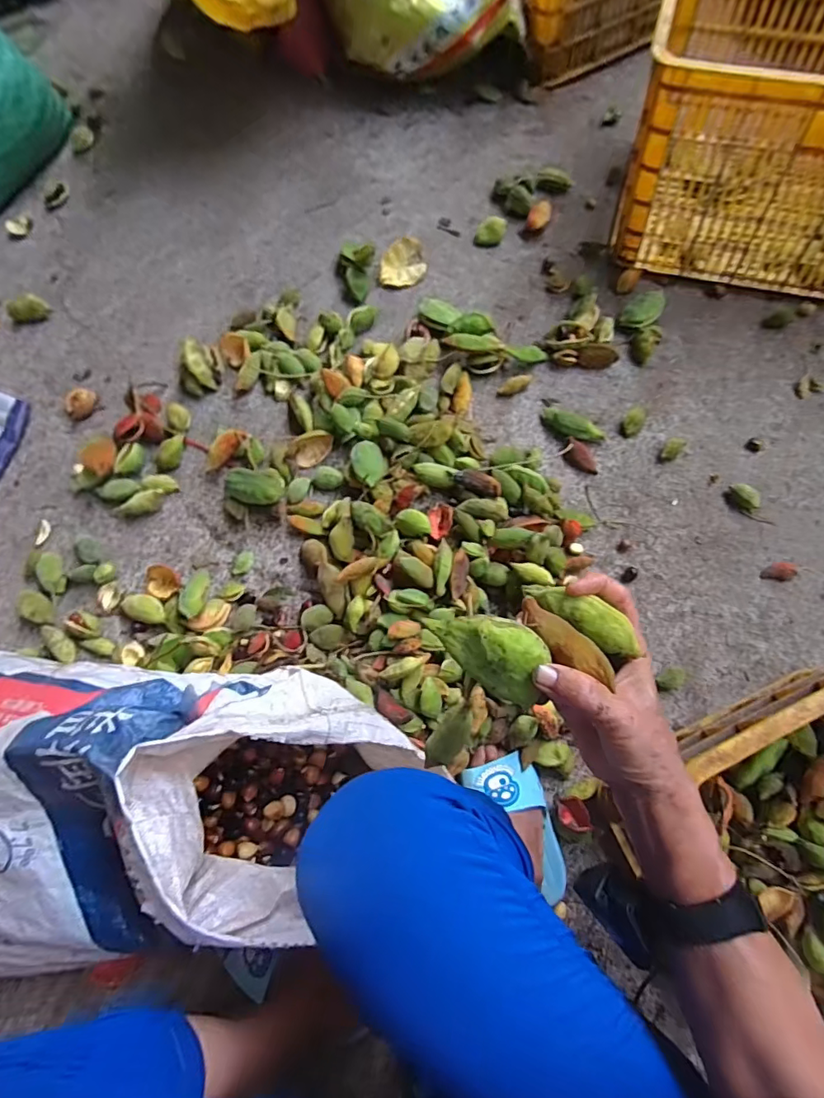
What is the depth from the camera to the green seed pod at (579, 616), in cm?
33.7
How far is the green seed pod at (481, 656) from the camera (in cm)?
32.5
